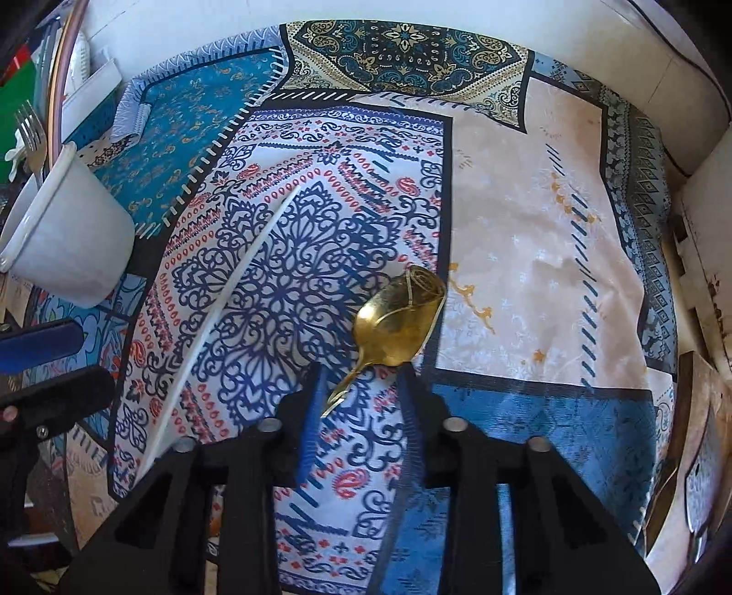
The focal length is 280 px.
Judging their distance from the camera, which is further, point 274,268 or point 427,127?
point 427,127

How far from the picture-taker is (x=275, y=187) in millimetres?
162

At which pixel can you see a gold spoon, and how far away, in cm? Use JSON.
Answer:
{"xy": [398, 316], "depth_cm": 11.8}

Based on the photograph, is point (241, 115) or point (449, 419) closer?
point (449, 419)

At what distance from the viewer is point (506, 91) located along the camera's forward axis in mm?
188

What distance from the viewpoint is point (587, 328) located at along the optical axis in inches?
5.05

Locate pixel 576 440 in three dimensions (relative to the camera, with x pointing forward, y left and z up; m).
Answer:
(0.108, -0.121, -0.076)

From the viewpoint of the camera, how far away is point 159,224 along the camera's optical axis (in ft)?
0.519

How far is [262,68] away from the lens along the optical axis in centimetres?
22.2

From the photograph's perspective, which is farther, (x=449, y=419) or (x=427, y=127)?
(x=427, y=127)

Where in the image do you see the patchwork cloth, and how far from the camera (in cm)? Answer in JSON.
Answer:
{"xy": [526, 229], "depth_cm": 14.9}

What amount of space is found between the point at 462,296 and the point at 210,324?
12.9cm

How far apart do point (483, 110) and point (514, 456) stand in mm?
265

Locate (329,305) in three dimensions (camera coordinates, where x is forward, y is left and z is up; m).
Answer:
(0.137, 0.014, -0.001)

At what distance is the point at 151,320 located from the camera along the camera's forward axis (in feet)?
0.443

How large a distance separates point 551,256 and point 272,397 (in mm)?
175

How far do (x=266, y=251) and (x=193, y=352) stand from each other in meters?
0.068

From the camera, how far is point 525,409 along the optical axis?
0.117m

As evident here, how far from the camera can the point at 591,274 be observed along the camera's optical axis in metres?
0.139
